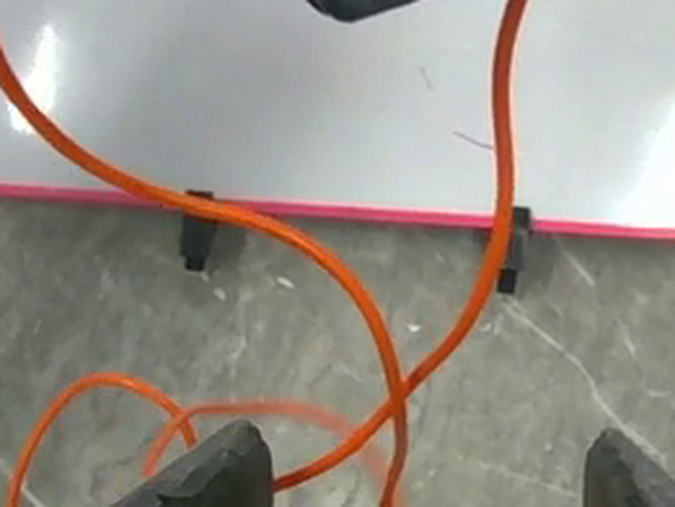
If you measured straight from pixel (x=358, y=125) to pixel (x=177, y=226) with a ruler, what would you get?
10.6 cm
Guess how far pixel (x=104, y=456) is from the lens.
49.1 cm
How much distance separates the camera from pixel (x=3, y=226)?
57.1 cm
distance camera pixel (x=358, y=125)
54.6 cm
